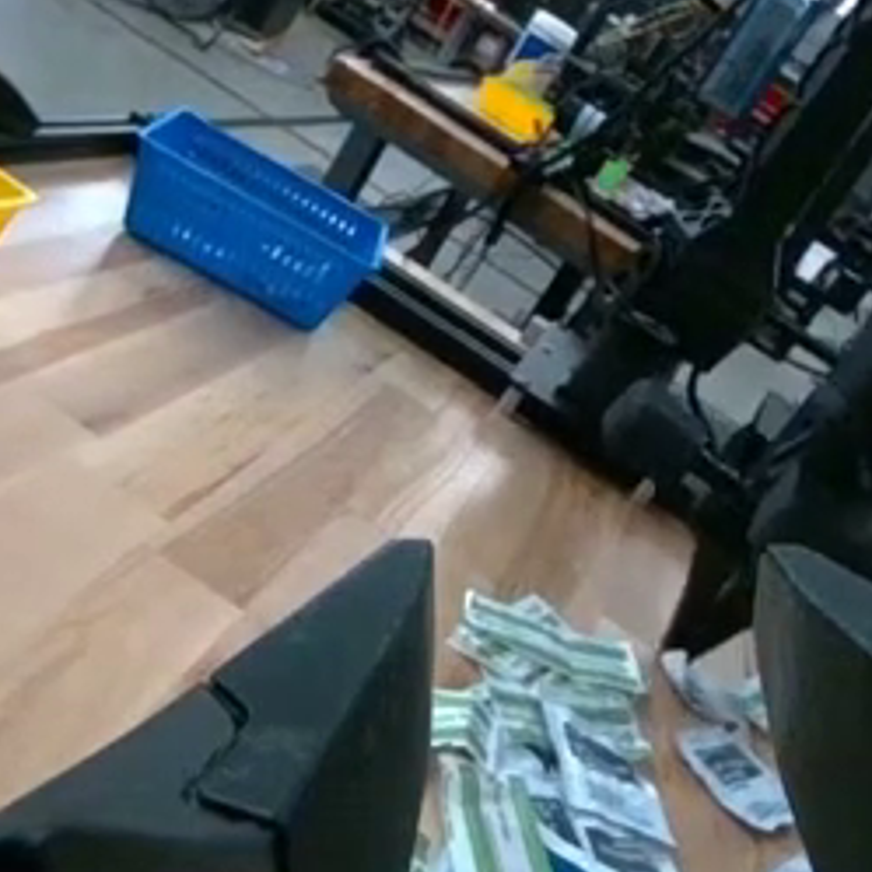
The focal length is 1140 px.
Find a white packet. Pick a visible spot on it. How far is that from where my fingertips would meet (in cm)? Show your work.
Where the fingertips would meet: pixel (599, 608), depth: about 11.0 cm
White packet: pixel (740, 779), depth: about 49.7 cm
Ahead = object depth - fingertip depth = 49.7 - 11.0 = 38.7 cm
Right of the fingertips: about 9.8 cm
Down from the fingertips: about 14.3 cm
Straight-line distance = sqrt(ahead^2 + right^2 + down^2) = sqrt(38.7^2 + 9.8^2 + 14.3^2) = 42.4 cm
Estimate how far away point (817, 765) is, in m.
0.088
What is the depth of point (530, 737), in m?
0.429
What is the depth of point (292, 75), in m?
4.267
